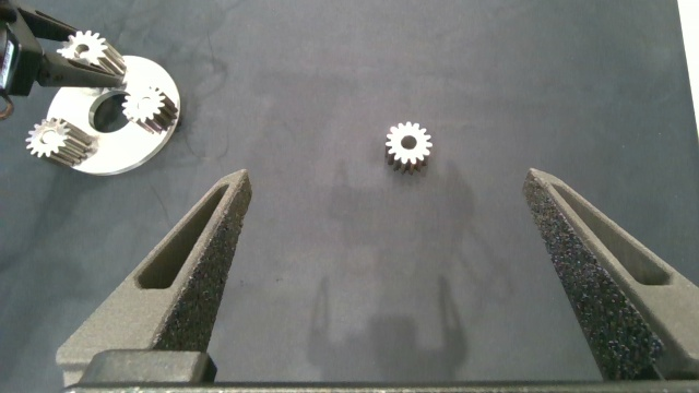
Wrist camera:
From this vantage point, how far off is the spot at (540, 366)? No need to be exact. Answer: 29 cm.
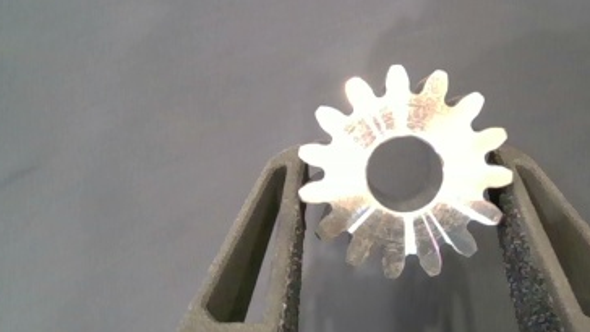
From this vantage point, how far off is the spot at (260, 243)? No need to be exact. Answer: 10 cm.
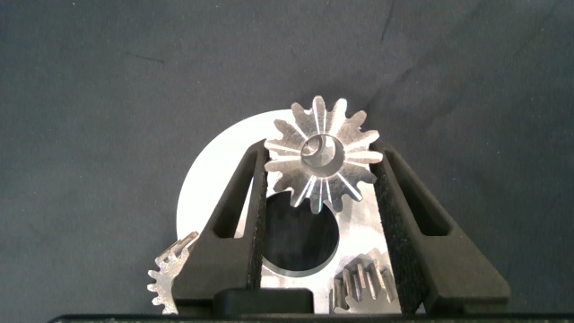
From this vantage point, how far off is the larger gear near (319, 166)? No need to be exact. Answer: 10 cm.
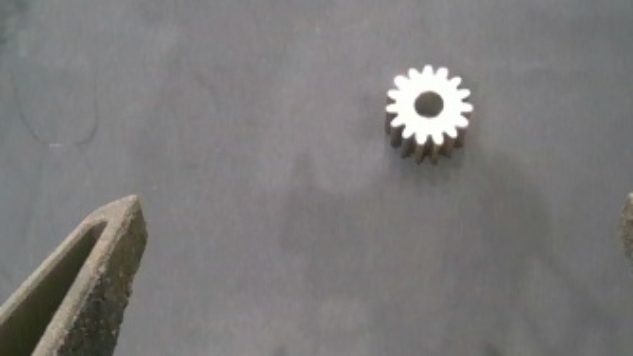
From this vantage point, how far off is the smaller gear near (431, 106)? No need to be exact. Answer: 31 cm.
